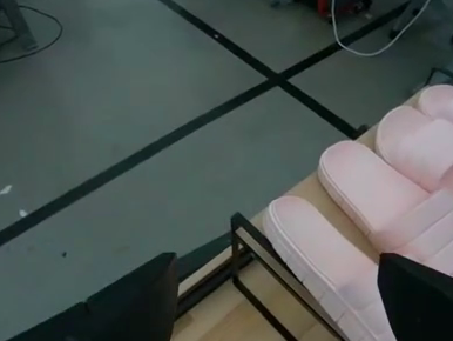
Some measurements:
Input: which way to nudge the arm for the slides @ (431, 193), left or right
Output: right
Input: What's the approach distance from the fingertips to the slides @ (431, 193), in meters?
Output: 0.317
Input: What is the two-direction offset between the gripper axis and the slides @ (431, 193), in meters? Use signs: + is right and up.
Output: (0.201, -0.077)
